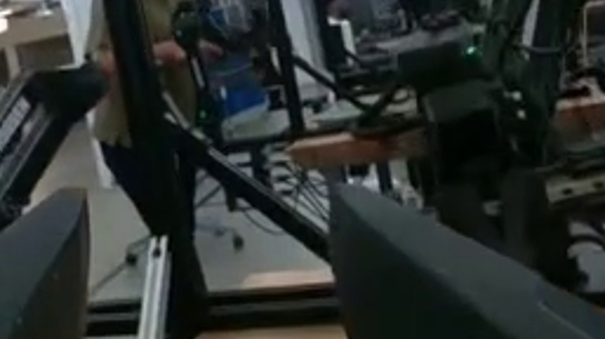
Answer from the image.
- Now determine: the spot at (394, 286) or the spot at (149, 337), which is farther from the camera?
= spot at (149, 337)
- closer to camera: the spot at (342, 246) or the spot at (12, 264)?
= spot at (12, 264)
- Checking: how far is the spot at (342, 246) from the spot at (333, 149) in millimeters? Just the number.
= 1979
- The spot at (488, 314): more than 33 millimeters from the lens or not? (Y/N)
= Y
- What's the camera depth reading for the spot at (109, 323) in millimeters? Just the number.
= 865
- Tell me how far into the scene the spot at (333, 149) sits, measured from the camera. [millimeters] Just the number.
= 2090
